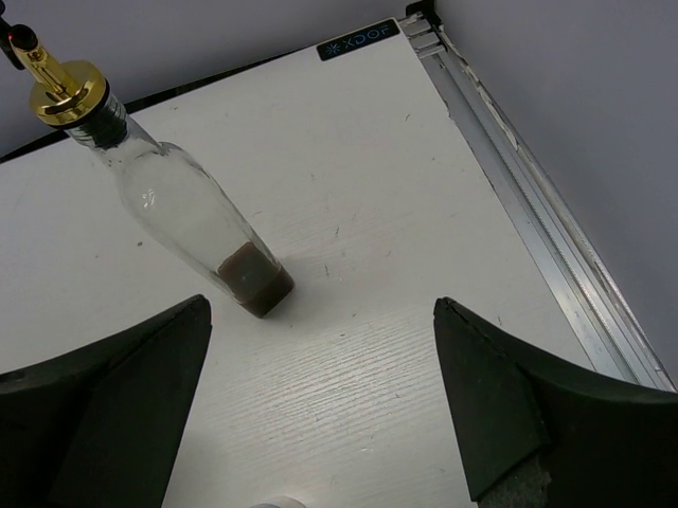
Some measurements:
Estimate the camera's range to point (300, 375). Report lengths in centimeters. roughly 38.2 centimeters
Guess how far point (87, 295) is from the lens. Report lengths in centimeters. roughly 46.5 centimeters
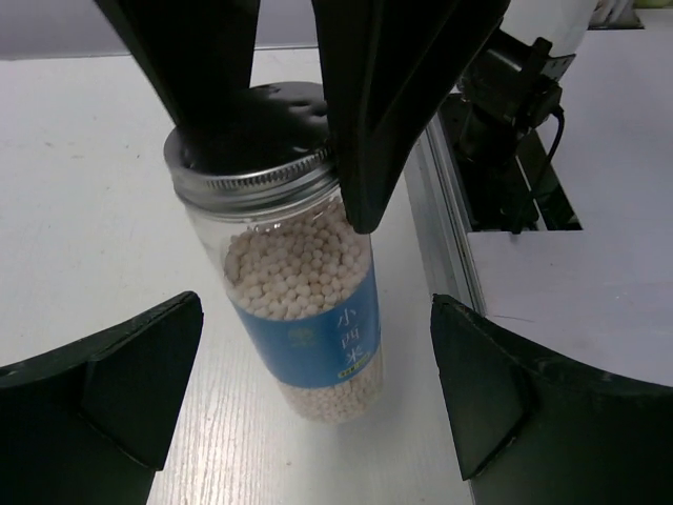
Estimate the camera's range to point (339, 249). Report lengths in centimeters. roughly 13.0 centimeters
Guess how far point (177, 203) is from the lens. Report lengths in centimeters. roughly 43.3 centimeters
